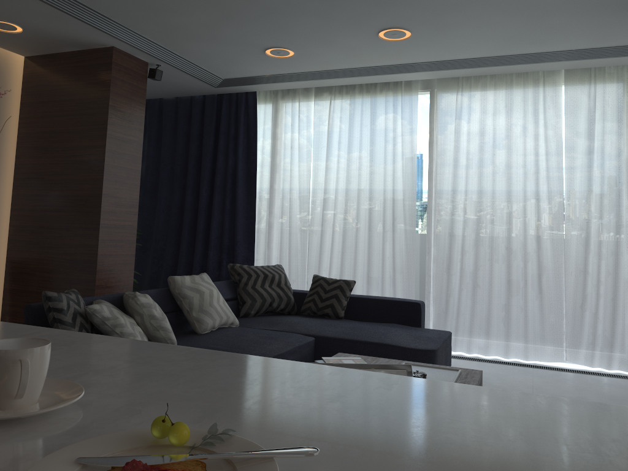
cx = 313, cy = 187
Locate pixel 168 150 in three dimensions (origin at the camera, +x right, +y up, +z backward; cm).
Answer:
(-168, 42, -627)

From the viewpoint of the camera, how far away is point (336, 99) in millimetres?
5640

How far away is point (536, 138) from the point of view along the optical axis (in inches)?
188

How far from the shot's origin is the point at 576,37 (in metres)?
4.02

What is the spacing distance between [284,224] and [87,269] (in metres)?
2.02

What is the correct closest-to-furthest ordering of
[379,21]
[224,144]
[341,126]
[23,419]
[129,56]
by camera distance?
[23,419], [379,21], [129,56], [341,126], [224,144]

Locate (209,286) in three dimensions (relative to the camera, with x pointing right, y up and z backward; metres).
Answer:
(-0.76, -0.72, -3.92)

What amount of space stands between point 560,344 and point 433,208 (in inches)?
62.9

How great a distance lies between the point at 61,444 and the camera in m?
0.62

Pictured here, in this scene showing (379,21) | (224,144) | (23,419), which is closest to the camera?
(23,419)

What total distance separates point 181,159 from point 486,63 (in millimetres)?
3446

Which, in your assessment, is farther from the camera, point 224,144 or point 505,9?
point 224,144

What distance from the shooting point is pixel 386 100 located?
542cm

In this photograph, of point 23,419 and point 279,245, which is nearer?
point 23,419

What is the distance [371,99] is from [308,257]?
5.69ft

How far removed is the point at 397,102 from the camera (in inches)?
211

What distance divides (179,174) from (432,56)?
315 centimetres

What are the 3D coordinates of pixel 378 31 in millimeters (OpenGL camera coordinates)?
(484, 1163, -4051)

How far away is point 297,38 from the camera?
426 centimetres

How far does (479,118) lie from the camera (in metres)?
5.02

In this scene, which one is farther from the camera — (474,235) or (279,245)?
(279,245)

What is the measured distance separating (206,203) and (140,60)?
5.82ft

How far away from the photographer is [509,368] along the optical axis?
14.5 ft
